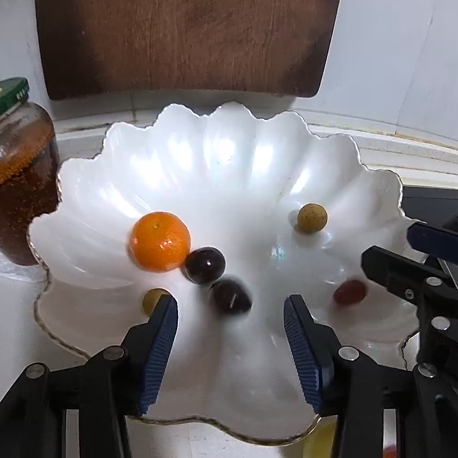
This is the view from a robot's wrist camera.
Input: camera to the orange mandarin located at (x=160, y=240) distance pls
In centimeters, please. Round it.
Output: 18 cm
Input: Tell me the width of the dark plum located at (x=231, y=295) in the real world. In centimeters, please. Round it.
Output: 2 cm
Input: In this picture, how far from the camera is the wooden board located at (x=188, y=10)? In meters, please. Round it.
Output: 0.17 m
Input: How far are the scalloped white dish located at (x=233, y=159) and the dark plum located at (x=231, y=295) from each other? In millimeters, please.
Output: 156 mm
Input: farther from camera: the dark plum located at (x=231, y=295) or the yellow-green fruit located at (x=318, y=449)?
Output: The dark plum
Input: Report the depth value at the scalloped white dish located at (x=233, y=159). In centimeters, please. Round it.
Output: 28 cm
